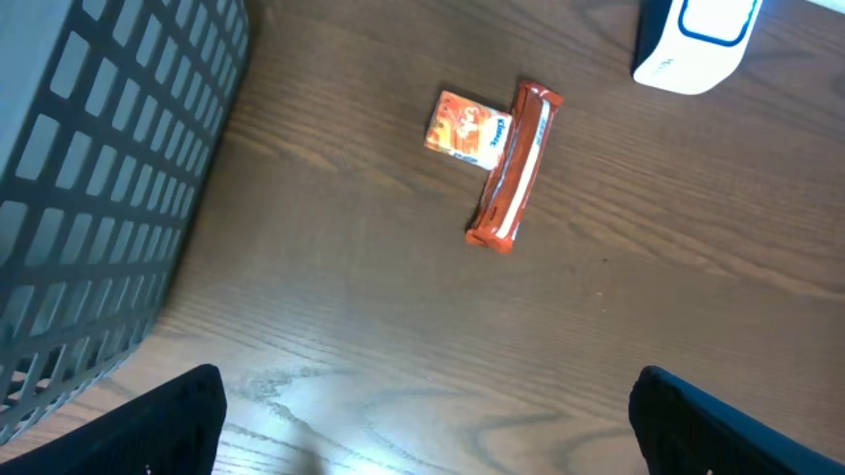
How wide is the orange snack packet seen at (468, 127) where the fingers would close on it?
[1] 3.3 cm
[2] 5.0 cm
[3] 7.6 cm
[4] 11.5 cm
3
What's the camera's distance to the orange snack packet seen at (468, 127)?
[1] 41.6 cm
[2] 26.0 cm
1
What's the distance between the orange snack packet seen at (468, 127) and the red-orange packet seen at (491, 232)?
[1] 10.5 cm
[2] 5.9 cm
1
